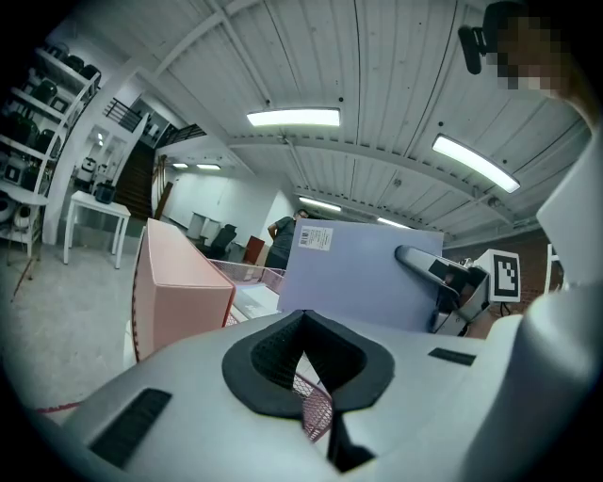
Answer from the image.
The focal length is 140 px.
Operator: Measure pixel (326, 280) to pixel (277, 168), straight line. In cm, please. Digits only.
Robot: 381.0
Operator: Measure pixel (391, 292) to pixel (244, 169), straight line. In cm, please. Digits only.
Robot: 470.7
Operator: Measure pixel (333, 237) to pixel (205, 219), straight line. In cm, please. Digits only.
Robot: 458.9
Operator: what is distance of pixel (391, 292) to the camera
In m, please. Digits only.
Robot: 0.180
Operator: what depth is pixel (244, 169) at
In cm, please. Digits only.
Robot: 386.7
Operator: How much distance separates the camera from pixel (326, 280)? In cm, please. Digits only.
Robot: 24.2
